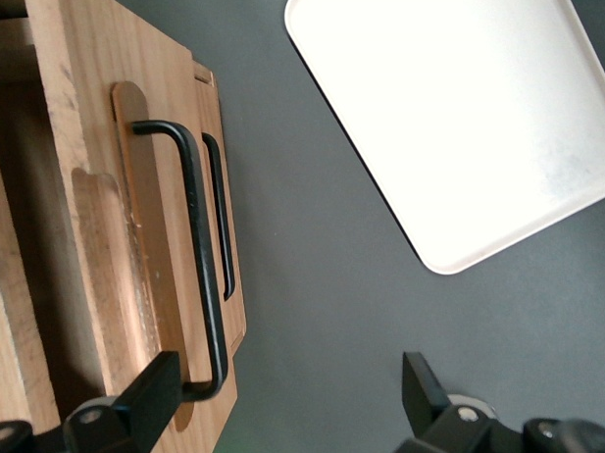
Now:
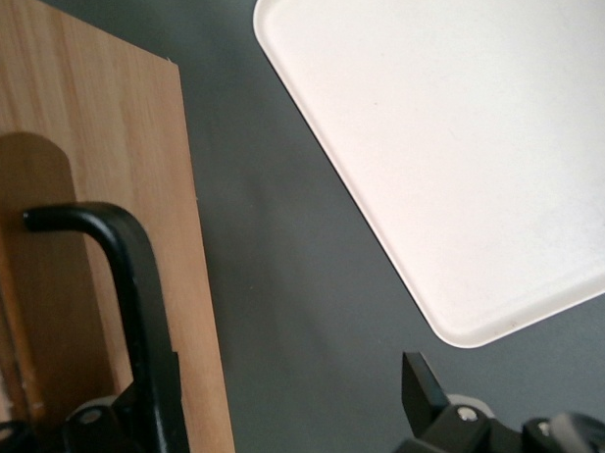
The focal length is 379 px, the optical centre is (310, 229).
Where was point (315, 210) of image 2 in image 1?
[329, 167]
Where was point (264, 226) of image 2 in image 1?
[287, 181]
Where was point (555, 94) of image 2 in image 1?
[511, 77]
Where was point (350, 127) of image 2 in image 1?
[358, 101]
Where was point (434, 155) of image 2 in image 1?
[423, 122]
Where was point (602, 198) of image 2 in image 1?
[545, 155]
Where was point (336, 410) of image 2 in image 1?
[343, 333]
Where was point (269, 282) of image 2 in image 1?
[289, 227]
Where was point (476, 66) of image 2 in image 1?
[454, 54]
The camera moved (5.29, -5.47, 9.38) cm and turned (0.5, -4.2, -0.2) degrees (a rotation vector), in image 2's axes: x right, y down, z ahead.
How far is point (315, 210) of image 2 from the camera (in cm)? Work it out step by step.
Same point in image 1: (329, 167)
Lens distortion: small
Corrected for the turn = (329, 167) rotated by (-0.5, 4.2, 0.2) degrees = (357, 170)
Parallax in x = 357 - 315 = 42 px
Pixels from centre = 357 - 310 = 47 px
Depth = (focal length * move right - pixels from centre * move ahead) / parallax = (379 * 5.29 - 47 * 9.38) / 42 = (2004.91 - 440.86) / 42 = 1564.05 / 42 = 37.2 cm
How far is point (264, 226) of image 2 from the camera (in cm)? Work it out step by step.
Same point in image 1: (287, 181)
Lens distortion: small
Corrected for the turn = (287, 181) rotated by (-0.5, 4.2, 0.2) degrees = (315, 184)
Parallax in x = 315 - 264 = 51 px
Pixels from centre = 315 - 310 = 5 px
Depth = (focal length * move right - pixels from centre * move ahead) / parallax = (379 * 5.29 - 5 * 9.38) / 51 = (2004.91 - 46.9) / 51 = 1958.01 / 51 = 38.4 cm
